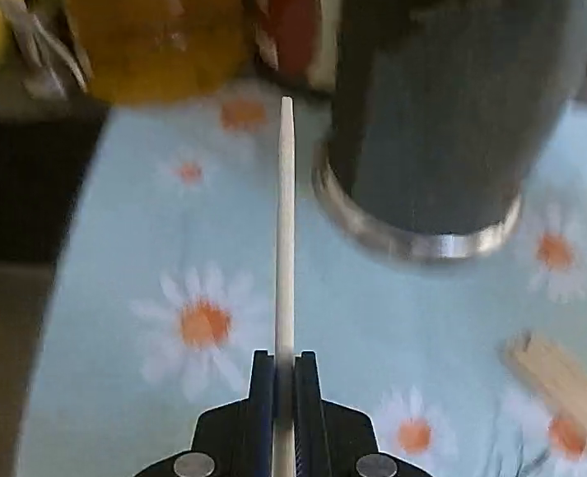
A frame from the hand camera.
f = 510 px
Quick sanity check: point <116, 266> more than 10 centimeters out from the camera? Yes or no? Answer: yes
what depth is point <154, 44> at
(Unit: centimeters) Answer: ~26.8 centimeters
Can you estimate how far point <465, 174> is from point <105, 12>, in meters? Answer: ~0.204 meters
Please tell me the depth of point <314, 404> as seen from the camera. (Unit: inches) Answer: ~3.8 inches
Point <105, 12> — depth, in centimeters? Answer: ~24.5 centimeters
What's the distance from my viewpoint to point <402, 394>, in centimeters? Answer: ~20.8 centimeters
